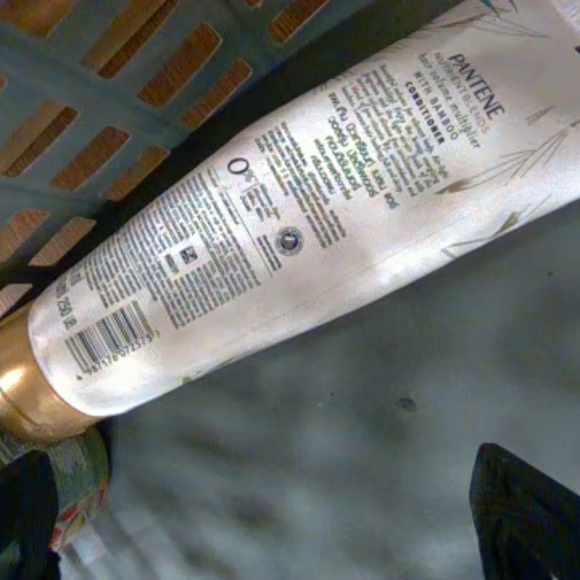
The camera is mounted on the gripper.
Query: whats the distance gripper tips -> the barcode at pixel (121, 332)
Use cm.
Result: 7.4 cm
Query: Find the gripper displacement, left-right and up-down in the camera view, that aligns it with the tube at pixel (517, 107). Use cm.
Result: right: 6.0 cm, then up: 5.7 cm
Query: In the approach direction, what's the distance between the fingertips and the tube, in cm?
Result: 5.9 cm
